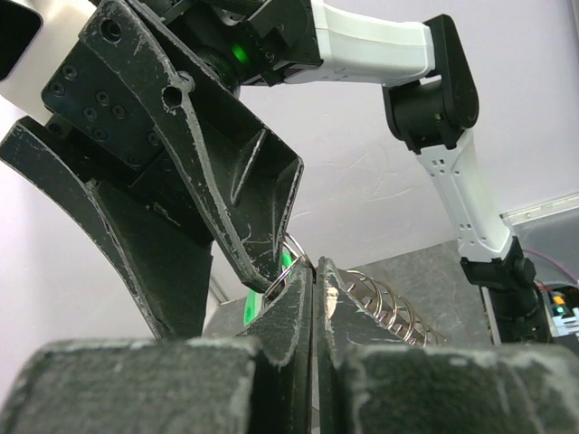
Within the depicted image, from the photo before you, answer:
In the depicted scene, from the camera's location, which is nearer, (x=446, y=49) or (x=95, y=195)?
(x=95, y=195)

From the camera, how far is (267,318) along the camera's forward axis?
9.2cm

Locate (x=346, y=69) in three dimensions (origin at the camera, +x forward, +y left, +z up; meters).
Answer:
(0.342, -0.050, 0.131)

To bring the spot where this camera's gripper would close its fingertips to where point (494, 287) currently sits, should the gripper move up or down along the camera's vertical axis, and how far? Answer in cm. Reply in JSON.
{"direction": "down", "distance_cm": 8.6}

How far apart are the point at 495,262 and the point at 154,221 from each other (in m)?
0.481

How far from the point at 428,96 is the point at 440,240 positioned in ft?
1.850

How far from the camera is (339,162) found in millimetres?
891

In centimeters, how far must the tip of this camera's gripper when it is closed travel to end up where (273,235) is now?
2.2

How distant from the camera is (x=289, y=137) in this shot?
0.896 meters

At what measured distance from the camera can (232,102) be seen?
17.2 cm

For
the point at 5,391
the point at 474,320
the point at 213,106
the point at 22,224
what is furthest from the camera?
the point at 22,224

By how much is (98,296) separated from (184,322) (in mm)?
821

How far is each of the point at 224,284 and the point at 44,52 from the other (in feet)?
3.370

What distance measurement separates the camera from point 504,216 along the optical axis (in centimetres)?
83.2

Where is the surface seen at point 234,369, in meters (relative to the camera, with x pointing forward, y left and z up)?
(0.033, 0.005, -0.013)

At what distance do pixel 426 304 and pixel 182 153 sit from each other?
682 mm

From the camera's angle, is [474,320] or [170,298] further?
[474,320]

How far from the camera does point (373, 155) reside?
2.820 feet

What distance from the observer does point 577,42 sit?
64.8cm

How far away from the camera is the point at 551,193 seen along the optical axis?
30.97 inches

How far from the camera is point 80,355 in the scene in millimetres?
35

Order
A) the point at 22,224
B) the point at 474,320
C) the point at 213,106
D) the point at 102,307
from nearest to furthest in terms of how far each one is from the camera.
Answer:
the point at 213,106 < the point at 474,320 < the point at 22,224 < the point at 102,307

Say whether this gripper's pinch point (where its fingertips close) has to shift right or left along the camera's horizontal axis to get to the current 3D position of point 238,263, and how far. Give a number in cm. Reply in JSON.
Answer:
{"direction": "left", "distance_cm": 2.7}

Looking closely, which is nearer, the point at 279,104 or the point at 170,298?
the point at 170,298

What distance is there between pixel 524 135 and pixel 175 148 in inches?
31.63

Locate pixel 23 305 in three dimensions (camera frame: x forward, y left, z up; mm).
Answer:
(747, 482, -161)

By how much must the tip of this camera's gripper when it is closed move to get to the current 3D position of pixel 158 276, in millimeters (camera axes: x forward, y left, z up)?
(12, 62, -5)
